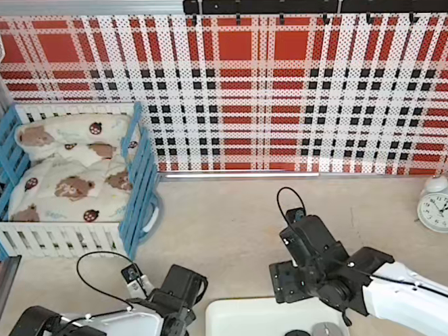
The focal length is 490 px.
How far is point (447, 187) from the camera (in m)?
1.05
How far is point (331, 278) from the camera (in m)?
0.65
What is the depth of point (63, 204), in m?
1.08
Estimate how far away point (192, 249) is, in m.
1.09
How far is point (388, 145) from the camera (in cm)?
122.5
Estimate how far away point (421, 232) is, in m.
1.12
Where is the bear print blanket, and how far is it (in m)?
(46, 188), 1.088 m
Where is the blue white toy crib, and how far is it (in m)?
(64, 179), 1.091 m
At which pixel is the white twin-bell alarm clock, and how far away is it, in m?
(446, 205), 1.065 m
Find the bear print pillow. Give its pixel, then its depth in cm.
(101, 136), 109.5 cm
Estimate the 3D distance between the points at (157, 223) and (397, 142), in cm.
61.4
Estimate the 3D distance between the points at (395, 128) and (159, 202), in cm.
59.2
